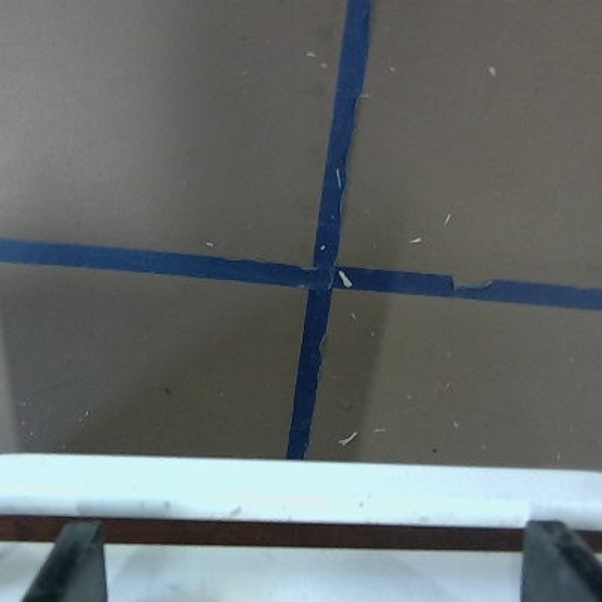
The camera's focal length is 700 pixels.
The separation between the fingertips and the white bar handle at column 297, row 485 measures 2.1 cm.
